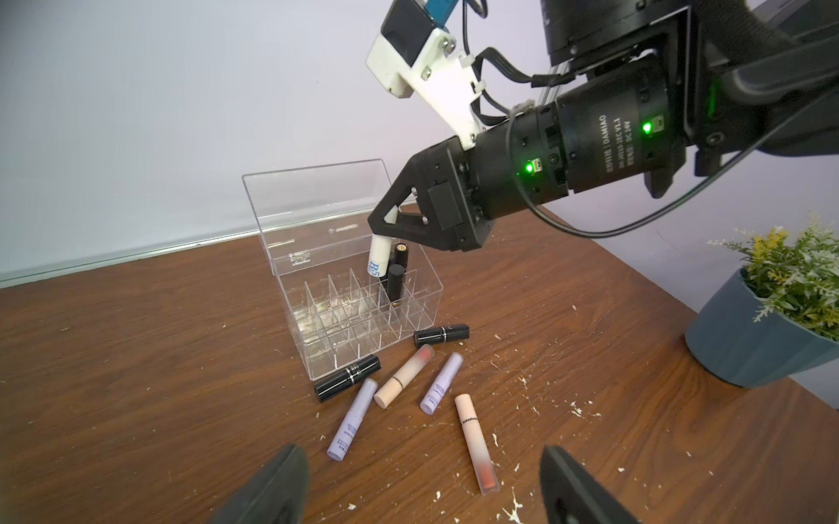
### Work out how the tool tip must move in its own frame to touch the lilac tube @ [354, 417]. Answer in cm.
left by 6.8 cm, down by 16.3 cm, forward by 15.1 cm

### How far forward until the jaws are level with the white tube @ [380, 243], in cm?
20.3 cm

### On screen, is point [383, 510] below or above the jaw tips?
below

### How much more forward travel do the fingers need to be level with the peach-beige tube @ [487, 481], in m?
0.112 m

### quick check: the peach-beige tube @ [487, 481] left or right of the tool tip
right

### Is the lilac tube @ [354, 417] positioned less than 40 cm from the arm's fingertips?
yes

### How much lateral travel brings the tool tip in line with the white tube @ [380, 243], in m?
left by 0.037 m

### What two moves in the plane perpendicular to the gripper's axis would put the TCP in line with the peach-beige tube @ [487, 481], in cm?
right by 6.6 cm, down by 19.9 cm

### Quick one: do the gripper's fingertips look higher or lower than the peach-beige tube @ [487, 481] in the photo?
higher

